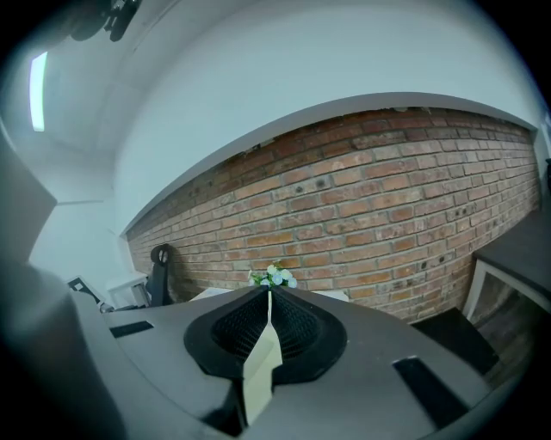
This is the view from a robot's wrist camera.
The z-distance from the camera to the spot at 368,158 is 0.40 m.
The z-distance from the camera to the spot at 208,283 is 0.75 m.
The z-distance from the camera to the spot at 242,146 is 0.48 m.
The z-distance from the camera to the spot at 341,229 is 0.46 m.
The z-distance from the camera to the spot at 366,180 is 0.41 m.
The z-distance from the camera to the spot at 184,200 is 0.75 m.
